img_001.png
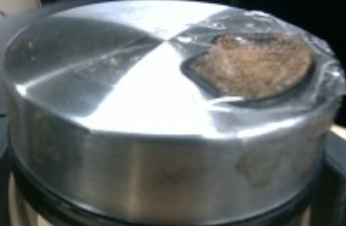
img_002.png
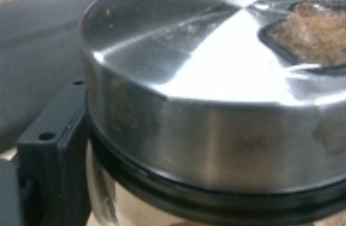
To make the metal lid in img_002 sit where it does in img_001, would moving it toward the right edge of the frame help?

no

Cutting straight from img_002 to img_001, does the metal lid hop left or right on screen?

left

